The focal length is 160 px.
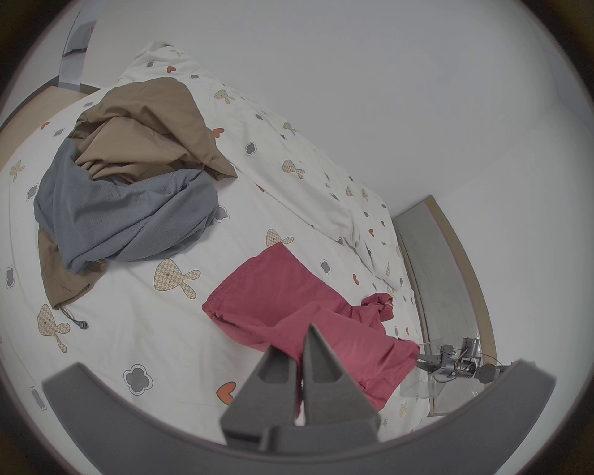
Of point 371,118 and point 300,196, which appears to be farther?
point 371,118

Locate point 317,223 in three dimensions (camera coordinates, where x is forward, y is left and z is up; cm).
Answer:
(54.5, -7.1, 5.2)

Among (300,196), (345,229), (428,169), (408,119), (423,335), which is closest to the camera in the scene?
(300,196)

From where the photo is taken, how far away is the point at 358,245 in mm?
600

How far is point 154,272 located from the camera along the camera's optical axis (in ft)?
0.688

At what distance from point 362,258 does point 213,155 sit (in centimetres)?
60.7

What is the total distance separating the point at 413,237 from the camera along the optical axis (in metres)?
1.087

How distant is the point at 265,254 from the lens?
1.188 ft

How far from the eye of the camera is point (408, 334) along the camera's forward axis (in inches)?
24.47

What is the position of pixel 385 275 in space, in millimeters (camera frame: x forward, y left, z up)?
(627, -384, -160)

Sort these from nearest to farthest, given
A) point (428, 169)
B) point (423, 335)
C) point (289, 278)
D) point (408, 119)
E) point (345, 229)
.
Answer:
point (289, 278)
point (345, 229)
point (408, 119)
point (423, 335)
point (428, 169)

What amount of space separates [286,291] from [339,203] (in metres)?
0.366

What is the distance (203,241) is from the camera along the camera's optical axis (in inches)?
11.52

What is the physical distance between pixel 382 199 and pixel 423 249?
1.576ft

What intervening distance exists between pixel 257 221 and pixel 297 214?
0.521 ft

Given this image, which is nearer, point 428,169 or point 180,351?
point 180,351

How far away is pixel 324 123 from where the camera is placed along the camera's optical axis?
2.394 ft

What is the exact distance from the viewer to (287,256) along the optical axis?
1.287 feet

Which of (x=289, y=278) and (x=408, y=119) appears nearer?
(x=289, y=278)

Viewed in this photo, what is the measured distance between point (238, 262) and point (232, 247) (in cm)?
3.6

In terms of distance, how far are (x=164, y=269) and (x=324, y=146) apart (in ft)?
3.015

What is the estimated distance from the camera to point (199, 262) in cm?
27.0

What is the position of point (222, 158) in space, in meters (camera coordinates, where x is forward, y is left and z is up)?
(0.371, 0.195, 0.209)
